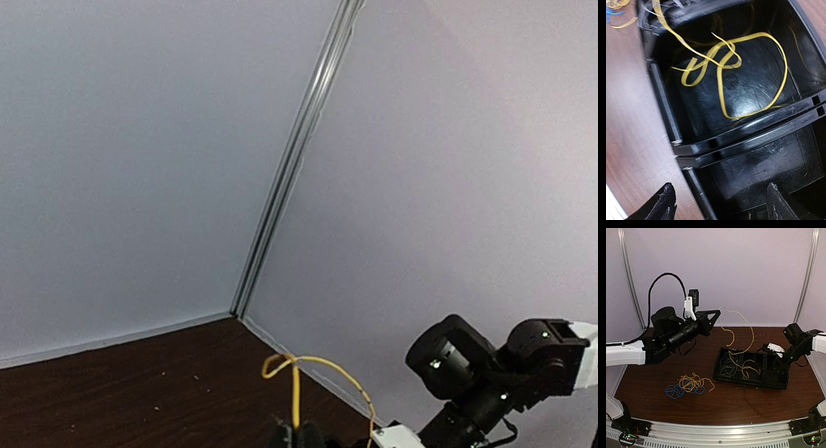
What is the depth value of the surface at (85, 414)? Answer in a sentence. The depth is 429 mm.
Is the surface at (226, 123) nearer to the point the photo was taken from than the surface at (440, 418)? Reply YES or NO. NO.
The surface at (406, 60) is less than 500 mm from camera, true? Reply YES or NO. NO.
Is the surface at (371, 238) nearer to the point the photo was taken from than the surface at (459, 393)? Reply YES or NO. NO.
